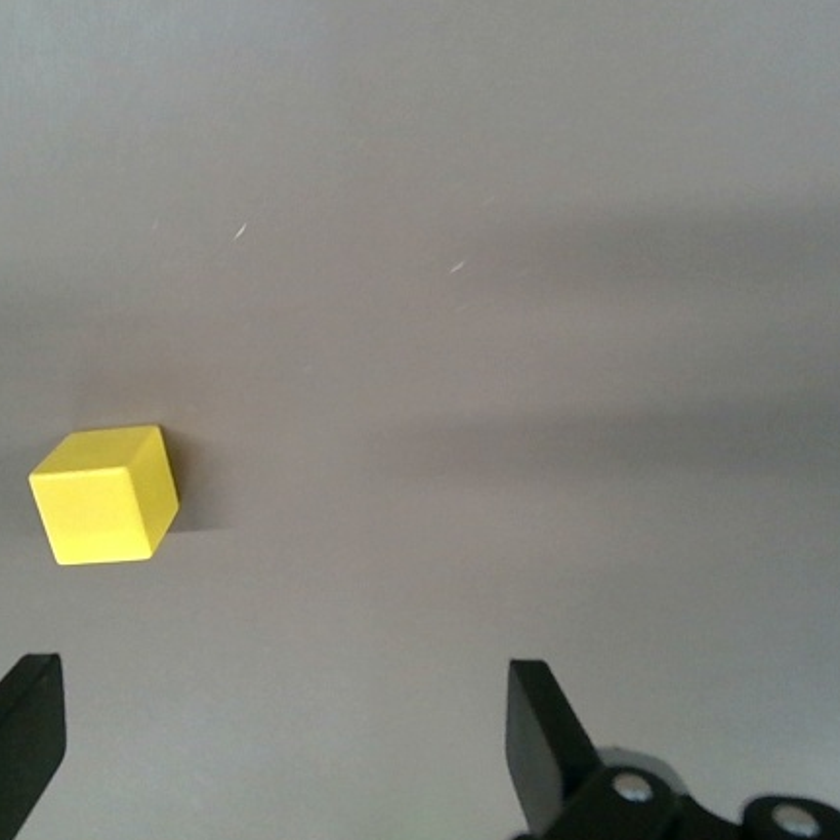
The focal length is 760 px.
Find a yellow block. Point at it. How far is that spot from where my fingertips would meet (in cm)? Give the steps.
Where the fingertips would meet: at (293, 678), depth ≈ 16.4 cm
Yellow block: at (106, 497), depth ≈ 33.9 cm
Ahead = object depth - fingertip depth = 33.9 - 16.4 = 17.5 cm
Right of the fingertips ≈ -9.5 cm
Down from the fingertips ≈ -1.8 cm
Total distance = √(ahead² + right² + down²) = √(17.5² + (-9.5)² + (-1.8)²) = 20.0 cm
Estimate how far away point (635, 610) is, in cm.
39.8
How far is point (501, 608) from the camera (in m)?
0.405
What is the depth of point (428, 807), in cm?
46.6
